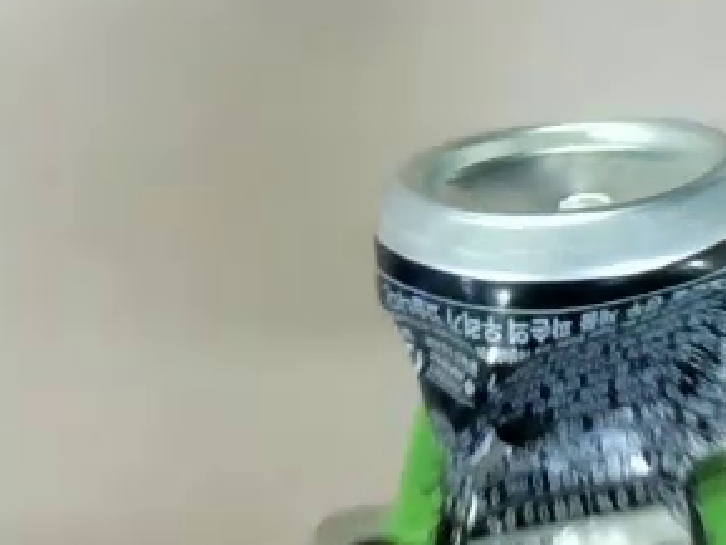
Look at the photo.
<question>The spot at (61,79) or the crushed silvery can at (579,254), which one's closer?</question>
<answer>The crushed silvery can at (579,254)</answer>
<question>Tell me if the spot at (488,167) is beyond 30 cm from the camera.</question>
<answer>No</answer>
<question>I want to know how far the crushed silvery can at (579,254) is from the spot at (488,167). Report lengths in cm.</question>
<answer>About 2.7 cm</answer>
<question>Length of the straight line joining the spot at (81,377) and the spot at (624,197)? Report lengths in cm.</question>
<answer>About 22.6 cm</answer>
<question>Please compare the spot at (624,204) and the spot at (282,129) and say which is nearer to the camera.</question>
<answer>The spot at (624,204)</answer>
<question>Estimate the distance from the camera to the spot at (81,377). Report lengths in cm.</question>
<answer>About 30.2 cm</answer>
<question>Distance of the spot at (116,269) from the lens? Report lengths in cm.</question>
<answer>About 29.0 cm</answer>
